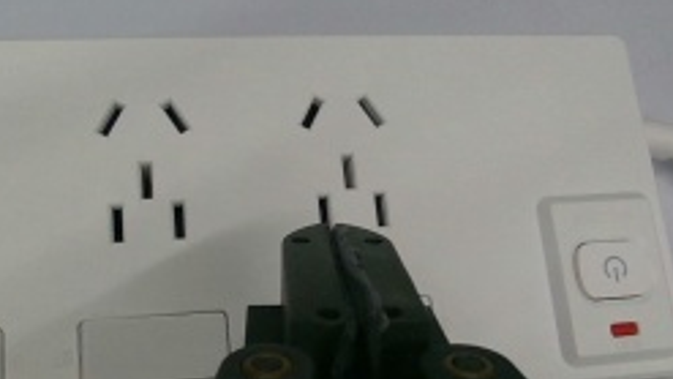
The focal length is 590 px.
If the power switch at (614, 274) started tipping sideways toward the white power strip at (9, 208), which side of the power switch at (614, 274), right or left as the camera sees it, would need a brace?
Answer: left
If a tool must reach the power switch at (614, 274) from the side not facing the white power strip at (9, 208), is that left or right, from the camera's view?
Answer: right
